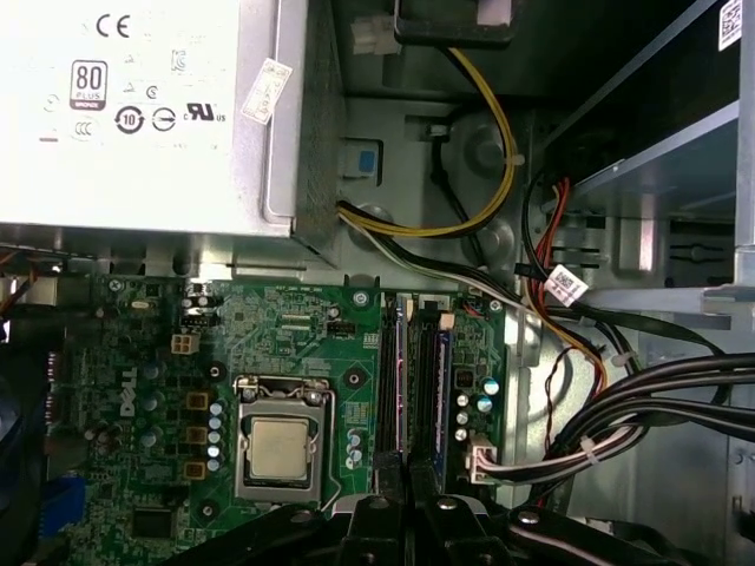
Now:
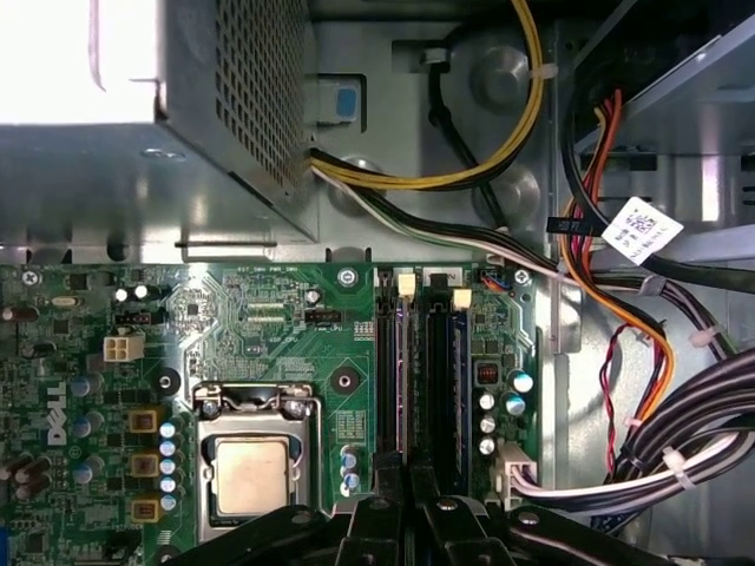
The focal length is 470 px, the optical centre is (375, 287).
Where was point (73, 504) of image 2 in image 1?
[137, 463]
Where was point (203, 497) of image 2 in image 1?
[239, 462]
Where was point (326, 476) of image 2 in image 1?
[335, 452]
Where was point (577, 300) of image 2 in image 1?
[538, 325]
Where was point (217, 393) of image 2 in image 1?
[255, 382]
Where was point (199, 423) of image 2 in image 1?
[240, 405]
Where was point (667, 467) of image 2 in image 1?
[582, 449]
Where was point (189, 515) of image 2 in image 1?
[227, 476]
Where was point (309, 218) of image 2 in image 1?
[334, 252]
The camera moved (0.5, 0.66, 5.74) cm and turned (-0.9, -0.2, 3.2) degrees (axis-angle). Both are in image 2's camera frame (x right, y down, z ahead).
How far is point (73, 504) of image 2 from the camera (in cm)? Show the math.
Match in image 1: (137, 463)
Lens distortion: small
Corrected for the turn = (137, 463) rotated by (0.9, 0.2, -3.2) degrees = (150, 467)
Parallax in x = 150 − 73 = 77 px
Pixels from centre = 150 − 375 = -225 px
Depth = (focal length × move right − pixels from centre × move ahead) / parallax = (470 × 0.5 − (-225) × 5.74) / 77 = (235 − (-1291.5)) / 77 = 1526.5 / 77 = 19.8 cm
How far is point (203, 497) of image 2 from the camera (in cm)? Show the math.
Match in image 1: (239, 462)
Lens distortion: small
Corrected for the turn = (239, 462) rotated by (0.9, 0.2, -3.2) degrees = (251, 461)
Parallax in x = 251 − 203 = 48 px
Pixels from centre = 251 − 375 = -124 px
Depth = (focal length × move right − pixels from centre × move ahead) / parallax = (470 × 0.5 − (-124) × 5.74) / 48 = (235 − (-711.76)) / 48 = 946.76 / 48 = 19.7 cm
